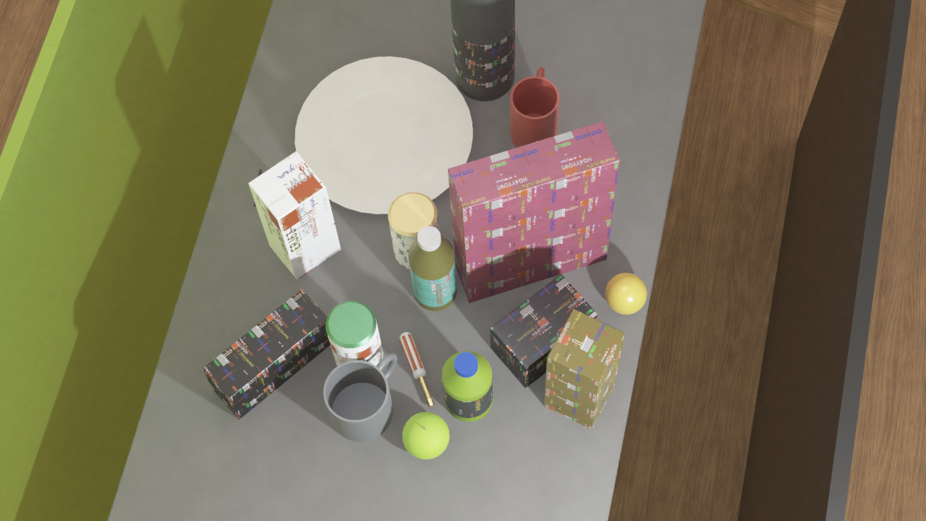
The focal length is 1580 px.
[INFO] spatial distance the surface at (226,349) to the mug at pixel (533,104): 0.56 metres
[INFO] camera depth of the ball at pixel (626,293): 2.13 metres
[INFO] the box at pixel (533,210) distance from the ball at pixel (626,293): 0.22 metres
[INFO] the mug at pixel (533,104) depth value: 2.27 metres
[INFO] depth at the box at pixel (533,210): 1.98 metres
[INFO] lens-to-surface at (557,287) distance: 2.11 metres
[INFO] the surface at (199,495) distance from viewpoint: 2.09 metres
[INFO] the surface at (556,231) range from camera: 2.06 metres
